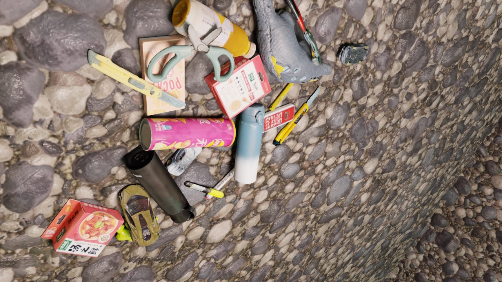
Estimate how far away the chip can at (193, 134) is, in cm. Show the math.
Edge pixels: (139, 134), (235, 134)
Physical size parallel to the image plane ~ 21.7 cm
Size in pixels = 235 - 139 = 96 px
Focal length ~ 360 px
Depth = focal length * physical size / size in pixels = 360 * 21.7 / 96 = 81.4 cm
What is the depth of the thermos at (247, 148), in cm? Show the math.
Edge pixels: (254, 103), (243, 184)
Physical size parallel to the image plane ~ 21.0 cm
Size in pixels = sqrt((254 - 243)**2 + (184 - 103)**2) = 82 px
Depth = focal length * physical size / size in pixels = 360 * 21.0 / 82 = 92.2 cm
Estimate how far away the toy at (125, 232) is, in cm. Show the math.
Edge pixels: (119, 228), (158, 220)
Physical size parallel to the image plane ~ 9.9 cm
Size in pixels = sqrt((158 - 119)**2 + (228 - 220)**2) = 40 px
Depth = focal length * physical size / size in pixels = 360 * 9.9 / 40 = 89.1 cm
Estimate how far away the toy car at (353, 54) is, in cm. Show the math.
Edge pixels: (339, 54), (367, 54)
Physical size parallel to the image plane ~ 7.9 cm
Size in pixels = 367 - 339 = 28 px
Depth = focal length * physical size / size in pixels = 360 * 7.9 / 28 = 101.6 cm
